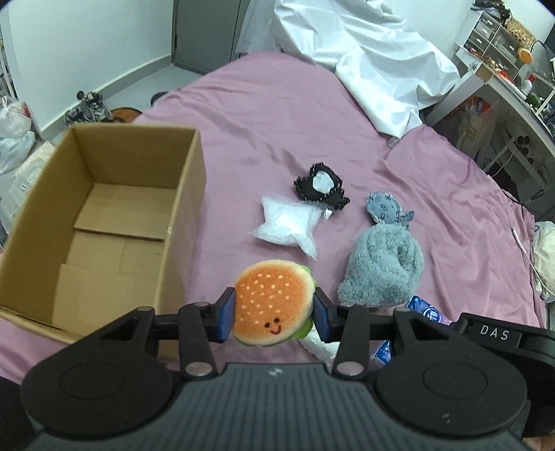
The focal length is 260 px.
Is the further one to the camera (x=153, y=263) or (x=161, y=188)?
(x=161, y=188)

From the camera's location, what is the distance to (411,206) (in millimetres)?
339

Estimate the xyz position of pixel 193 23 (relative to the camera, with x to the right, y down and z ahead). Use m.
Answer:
(-0.442, -1.128, 1.007)

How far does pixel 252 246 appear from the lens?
266 mm

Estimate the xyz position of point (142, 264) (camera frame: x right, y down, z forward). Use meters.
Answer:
(-0.133, 0.033, 0.232)

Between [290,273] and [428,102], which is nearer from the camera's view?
[290,273]

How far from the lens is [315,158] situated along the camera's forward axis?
1.143ft

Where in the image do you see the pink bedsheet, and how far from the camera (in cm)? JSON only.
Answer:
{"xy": [278, 115], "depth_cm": 38.8}

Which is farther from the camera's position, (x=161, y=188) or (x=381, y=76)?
(x=381, y=76)

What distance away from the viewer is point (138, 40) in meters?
0.935

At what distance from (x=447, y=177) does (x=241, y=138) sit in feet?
1.249

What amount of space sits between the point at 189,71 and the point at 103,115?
2.080 feet

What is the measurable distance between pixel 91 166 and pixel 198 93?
0.750 ft

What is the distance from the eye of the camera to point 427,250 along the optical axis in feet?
0.978

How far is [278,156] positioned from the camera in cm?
32.9

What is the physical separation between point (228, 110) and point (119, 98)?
1.090 m

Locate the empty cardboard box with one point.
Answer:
(45, 194)

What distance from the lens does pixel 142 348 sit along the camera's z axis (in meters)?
0.065

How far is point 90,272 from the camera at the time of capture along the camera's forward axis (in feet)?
0.700
